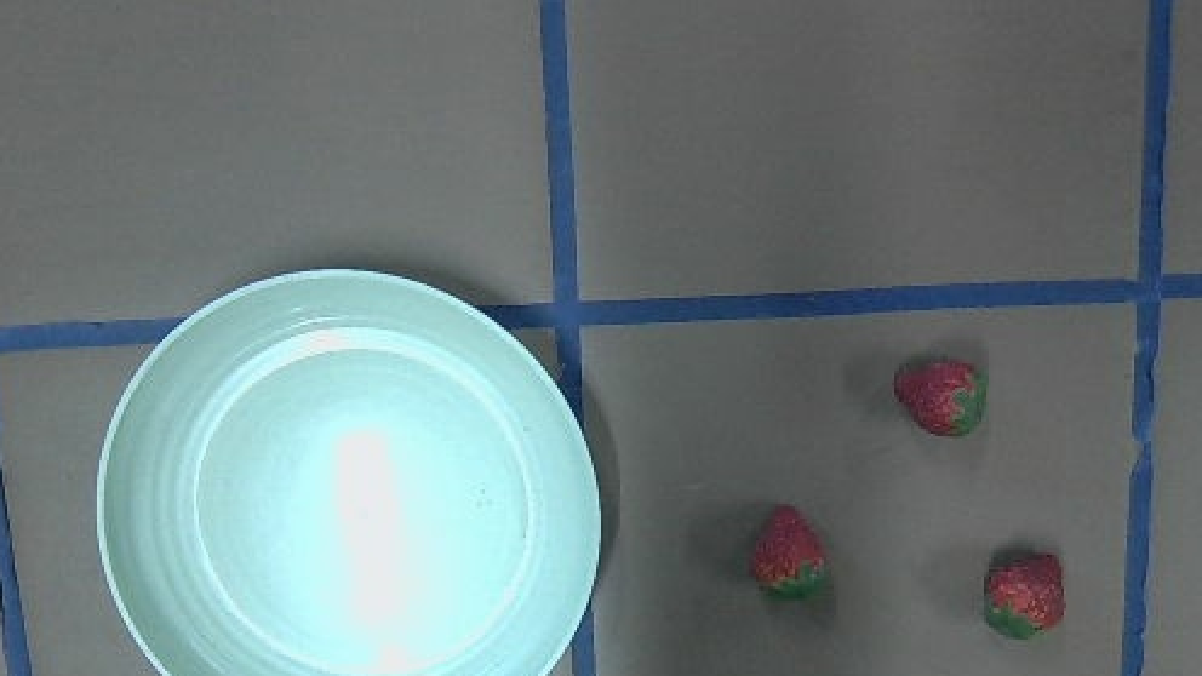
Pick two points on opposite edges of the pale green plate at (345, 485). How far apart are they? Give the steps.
Physical span ≈ 19.4 cm
Opposite edges: (98, 513), (597, 513)
Span in pixels = 597 - 98 = 499 px
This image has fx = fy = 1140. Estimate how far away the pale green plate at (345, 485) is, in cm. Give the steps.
Depth = focal length · physical span / span in pixels = 1140 · 19.4 / 499 = 44.3 cm
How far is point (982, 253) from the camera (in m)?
0.456
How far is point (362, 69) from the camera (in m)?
0.434
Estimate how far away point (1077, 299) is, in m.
0.461
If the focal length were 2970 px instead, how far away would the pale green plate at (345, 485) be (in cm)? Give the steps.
Depth = focal length · physical span / span in pixels = 2970 · 19.4 / 499 = 115.5 cm
